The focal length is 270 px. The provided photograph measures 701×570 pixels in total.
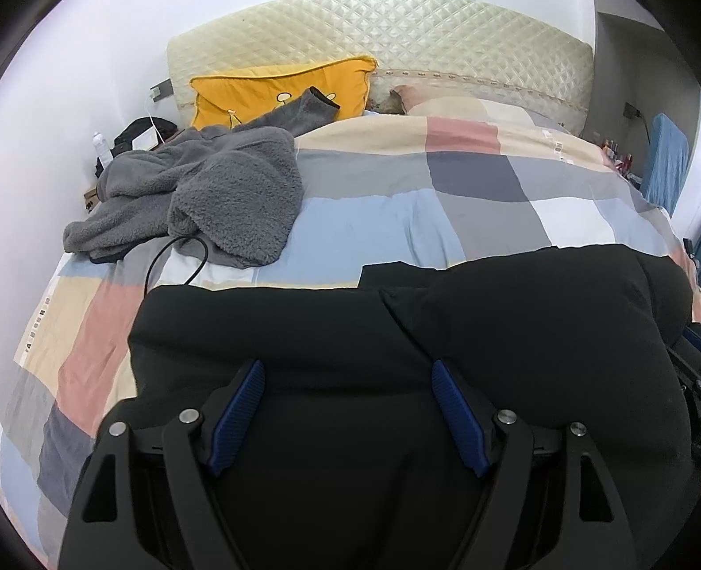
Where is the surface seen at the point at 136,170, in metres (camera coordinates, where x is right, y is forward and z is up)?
(-0.451, 0.404, 0.246)

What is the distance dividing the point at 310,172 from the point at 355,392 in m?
0.422

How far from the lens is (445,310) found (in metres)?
0.126

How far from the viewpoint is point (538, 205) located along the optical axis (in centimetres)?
37.5

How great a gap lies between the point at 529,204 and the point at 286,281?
40.9 centimetres

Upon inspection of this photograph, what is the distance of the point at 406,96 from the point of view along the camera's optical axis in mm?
705

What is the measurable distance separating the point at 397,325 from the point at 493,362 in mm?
50

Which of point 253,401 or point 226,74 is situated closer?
point 253,401

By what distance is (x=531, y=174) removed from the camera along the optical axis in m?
0.425

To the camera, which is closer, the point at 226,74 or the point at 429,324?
the point at 429,324

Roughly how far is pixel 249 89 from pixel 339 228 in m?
0.702

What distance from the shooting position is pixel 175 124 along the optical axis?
92.1 cm

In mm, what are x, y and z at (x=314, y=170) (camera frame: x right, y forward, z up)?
(-64, 453, 204)

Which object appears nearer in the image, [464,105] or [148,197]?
[148,197]

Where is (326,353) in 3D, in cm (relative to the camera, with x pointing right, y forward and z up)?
(-1.1, 11.9, -3.1)

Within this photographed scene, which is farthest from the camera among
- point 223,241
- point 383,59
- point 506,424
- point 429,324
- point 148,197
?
point 383,59

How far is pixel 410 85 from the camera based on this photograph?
70.3cm

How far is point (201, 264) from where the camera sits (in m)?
0.331

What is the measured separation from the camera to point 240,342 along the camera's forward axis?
119mm

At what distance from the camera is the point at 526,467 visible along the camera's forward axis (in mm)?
47

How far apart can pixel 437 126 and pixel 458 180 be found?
165 mm

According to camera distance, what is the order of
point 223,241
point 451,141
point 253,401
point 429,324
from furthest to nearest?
point 451,141 → point 223,241 → point 429,324 → point 253,401

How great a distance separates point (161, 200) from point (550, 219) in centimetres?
67.1
